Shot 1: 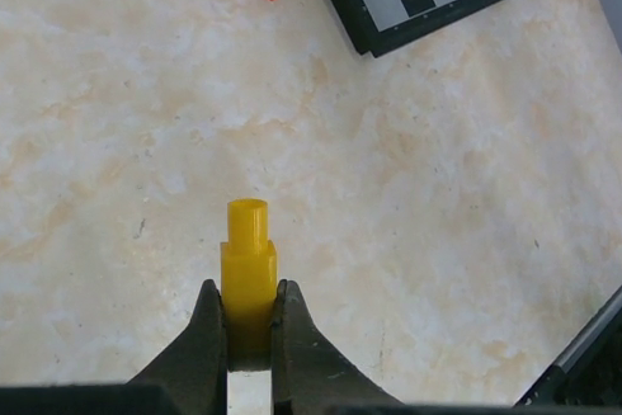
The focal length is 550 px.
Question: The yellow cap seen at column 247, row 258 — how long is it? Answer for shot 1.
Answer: 39 millimetres.

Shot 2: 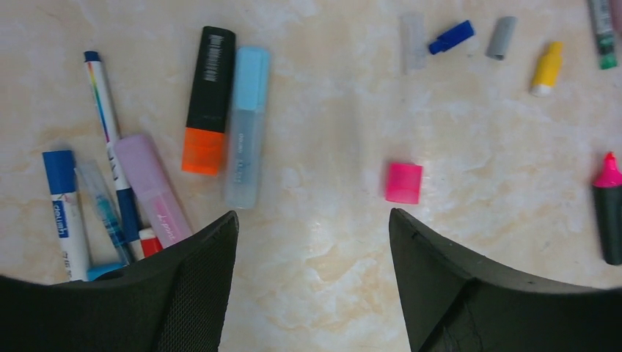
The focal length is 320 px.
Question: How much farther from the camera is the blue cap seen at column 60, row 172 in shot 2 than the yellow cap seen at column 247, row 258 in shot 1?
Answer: 102 millimetres.

